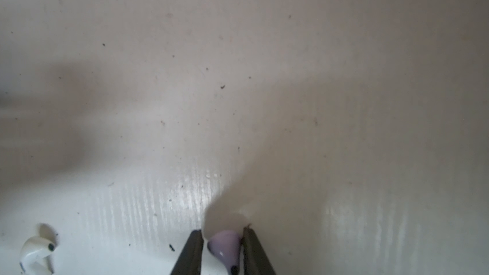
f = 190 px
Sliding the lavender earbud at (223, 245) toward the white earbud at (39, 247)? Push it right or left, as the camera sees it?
left
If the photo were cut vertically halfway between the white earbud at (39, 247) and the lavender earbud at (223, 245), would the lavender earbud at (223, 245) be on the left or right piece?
right
